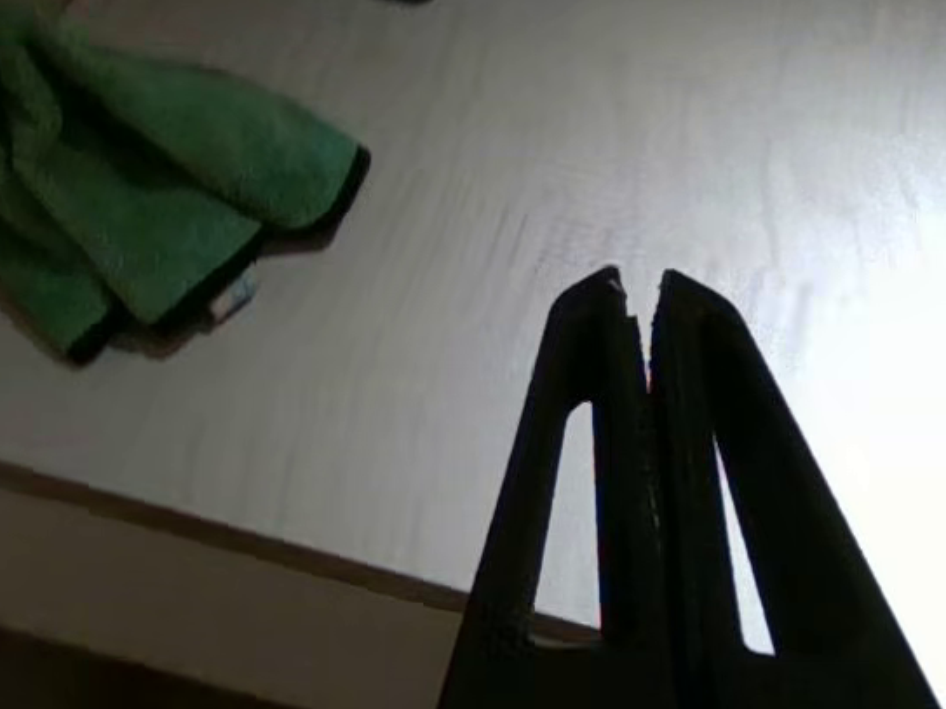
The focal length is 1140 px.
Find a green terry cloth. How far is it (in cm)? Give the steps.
Position in the image: (152, 166)
Opposite edges: (75, 359), (175, 63)
Apparent span = √((175 − 75)² + (359 − 63)²) = 312 px
True span ≈ 12.0 cm
Depth = focal length × true span / apparent span = 1140 × 12.0 / 312 = 43.8 cm
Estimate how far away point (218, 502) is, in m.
0.413
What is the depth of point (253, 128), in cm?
44.9
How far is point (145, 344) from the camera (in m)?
0.445
